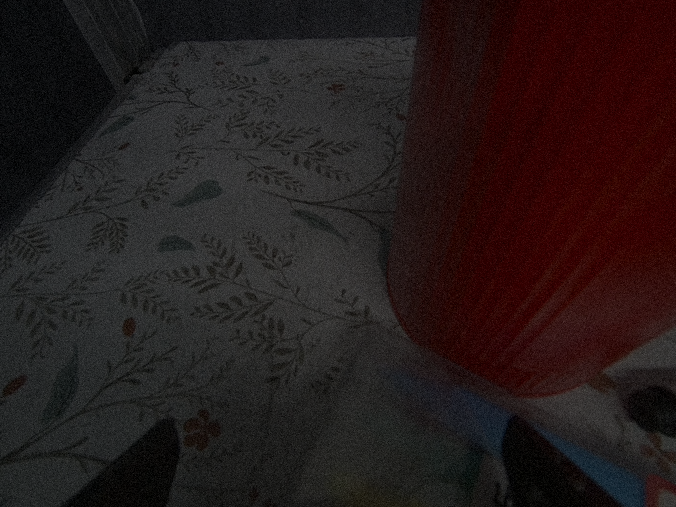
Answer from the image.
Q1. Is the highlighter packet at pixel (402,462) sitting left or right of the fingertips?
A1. right

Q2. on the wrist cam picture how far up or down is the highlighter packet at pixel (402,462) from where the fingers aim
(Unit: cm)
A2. down 2 cm

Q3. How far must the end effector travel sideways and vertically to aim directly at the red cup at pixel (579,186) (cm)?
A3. right 4 cm and up 7 cm

